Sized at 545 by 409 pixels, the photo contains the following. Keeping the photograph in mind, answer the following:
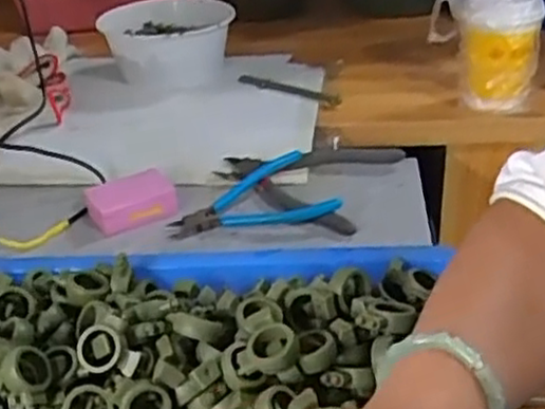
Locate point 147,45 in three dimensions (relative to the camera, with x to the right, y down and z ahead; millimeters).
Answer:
(-148, -185, 896)

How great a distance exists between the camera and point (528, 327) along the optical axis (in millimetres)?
336

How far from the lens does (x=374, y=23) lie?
3.650 feet

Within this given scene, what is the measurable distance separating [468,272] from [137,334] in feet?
0.58

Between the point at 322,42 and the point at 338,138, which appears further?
the point at 322,42

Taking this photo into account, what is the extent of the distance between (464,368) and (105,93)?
75.4 cm

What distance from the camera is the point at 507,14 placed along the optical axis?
760 millimetres

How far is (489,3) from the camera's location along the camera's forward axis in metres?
0.77

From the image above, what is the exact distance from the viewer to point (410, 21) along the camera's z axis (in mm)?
1091

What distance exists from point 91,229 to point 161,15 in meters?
0.43

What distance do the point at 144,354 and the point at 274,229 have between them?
0.907ft

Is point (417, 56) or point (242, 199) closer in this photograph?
point (242, 199)

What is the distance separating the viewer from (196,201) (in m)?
0.72

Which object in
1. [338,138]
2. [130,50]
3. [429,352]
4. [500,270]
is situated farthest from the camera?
[130,50]

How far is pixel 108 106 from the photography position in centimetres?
91.1

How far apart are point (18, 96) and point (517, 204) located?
70.3cm

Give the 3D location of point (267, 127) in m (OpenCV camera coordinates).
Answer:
(-0.006, -0.083, 0.823)

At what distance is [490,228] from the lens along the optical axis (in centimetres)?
38.6

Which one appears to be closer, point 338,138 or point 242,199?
point 242,199

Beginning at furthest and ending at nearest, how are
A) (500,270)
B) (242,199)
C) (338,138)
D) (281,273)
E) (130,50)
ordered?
(130,50)
(338,138)
(242,199)
(281,273)
(500,270)

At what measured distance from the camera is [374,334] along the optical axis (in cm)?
40.5

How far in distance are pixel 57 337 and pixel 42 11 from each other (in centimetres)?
83.6

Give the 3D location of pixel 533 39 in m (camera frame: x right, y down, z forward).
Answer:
(0.263, -0.165, 0.787)
